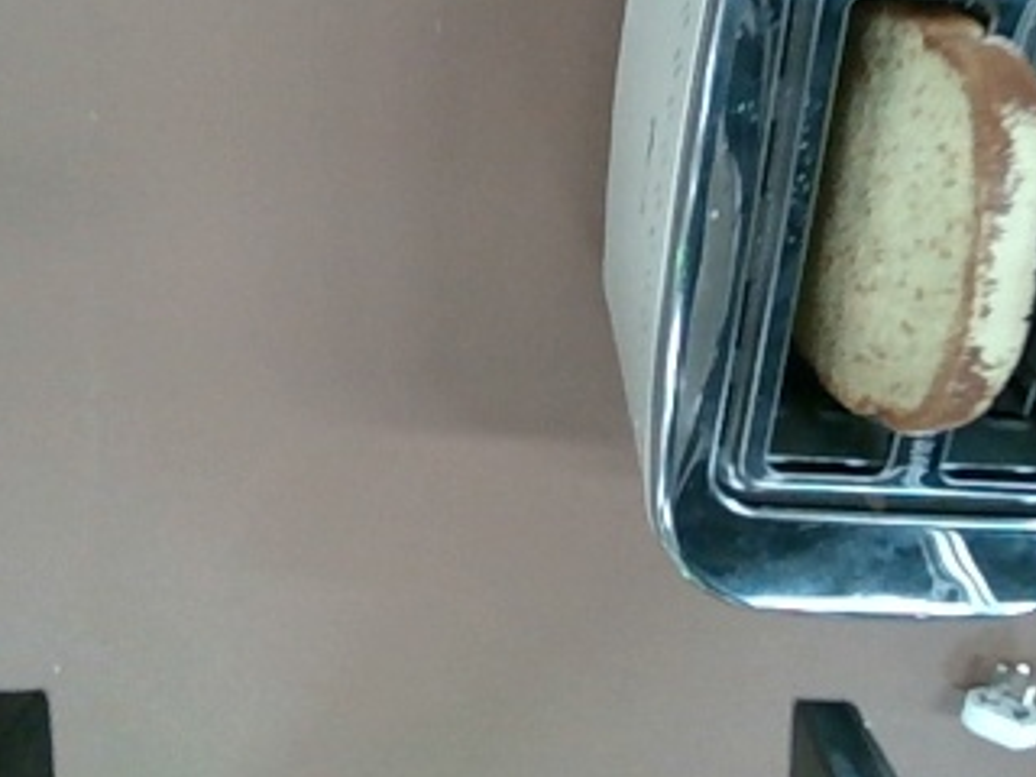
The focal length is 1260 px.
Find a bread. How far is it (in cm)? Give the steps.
Pixel: (921, 267)
Endpoints: (896, 427), (963, 12)
Size in the image = √((963 − 896)² + (427 − 12)²) = 420 px
Real size ≈ 10.6 cm
Depth = focal length × real size / size in the image = 1260 × 10.6 / 420 = 31.8 cm
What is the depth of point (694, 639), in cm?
61.1
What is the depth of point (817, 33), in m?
0.31
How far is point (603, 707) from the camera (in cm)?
62.8
